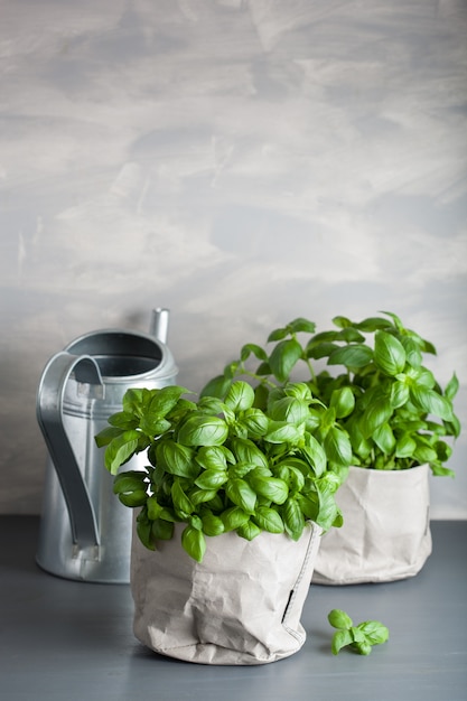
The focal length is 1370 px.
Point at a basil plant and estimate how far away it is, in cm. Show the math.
Location: (361, 386)
Opposite edges: (246, 344), (459, 429)
Size in the image = √((459 − 246)² + (429 − 344)²) = 229 px
Actual size ≈ 21.8 cm
Distance = focal length × actual size ÷ size in the image = 1370 × 21.8 ÷ 229 = 130.4 cm
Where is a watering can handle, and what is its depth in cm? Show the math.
Location: (63, 444)
Opposite edges: (58, 354), (81, 544)
Size in the image = √((81 − 58)² + (544 − 354)²) = 191 px
Actual size ≈ 17.1 cm
Distance = focal length × actual size ÷ size in the image = 1370 × 17.1 ÷ 191 = 122.7 cm
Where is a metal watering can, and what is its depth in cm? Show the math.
Location: (76, 455)
Opposite edges: (72, 578), (112, 329)
Size in the image = √((112 − 72)² + (578 − 329)²) = 252 px
Actual size ≈ 23.5 cm
Distance = focal length × actual size ÷ size in the image = 1370 × 23.5 ÷ 252 = 127.8 cm
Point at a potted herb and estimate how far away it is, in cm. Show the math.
Location: (226, 516)
Opposite edges: (217, 662), (233, 382)
Size in the image = √((233 − 217)² + (662 − 382)²) = 280 px
Actual size ≈ 22.6 cm
Distance = focal length × actual size ÷ size in the image = 1370 × 22.6 ÷ 280 = 110.6 cm
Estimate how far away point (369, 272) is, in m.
1.466
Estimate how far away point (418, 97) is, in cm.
144.3
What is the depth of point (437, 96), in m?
1.444
